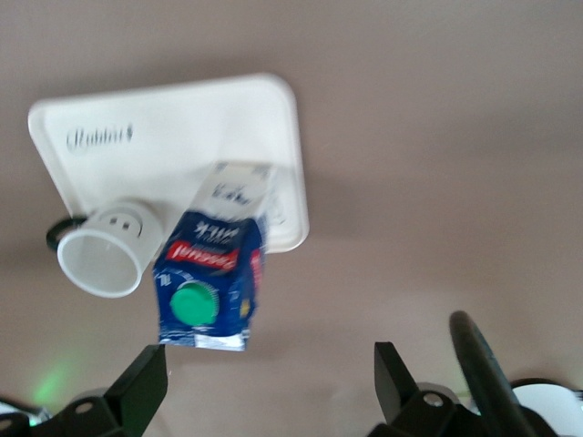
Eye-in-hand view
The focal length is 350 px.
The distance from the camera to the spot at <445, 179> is 0.42 m.
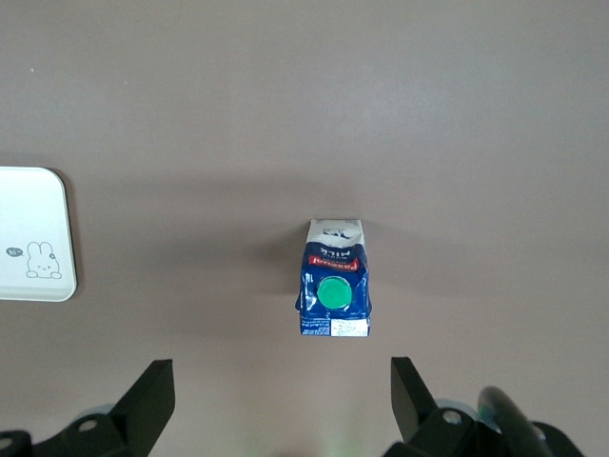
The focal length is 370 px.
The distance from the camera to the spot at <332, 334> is 0.38 m.
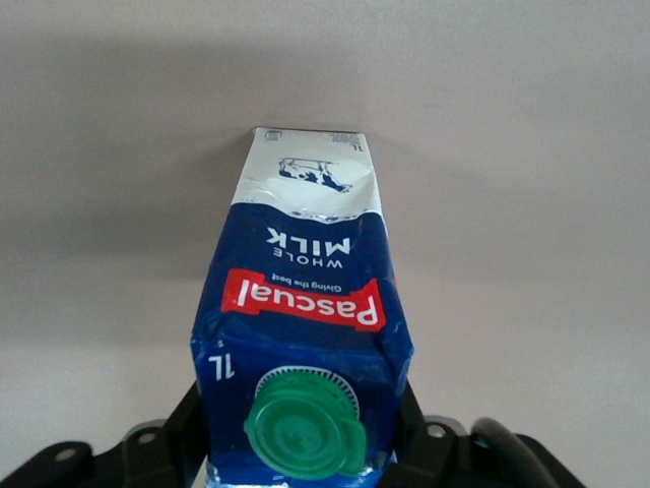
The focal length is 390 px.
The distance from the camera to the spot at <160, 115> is 0.26 m.
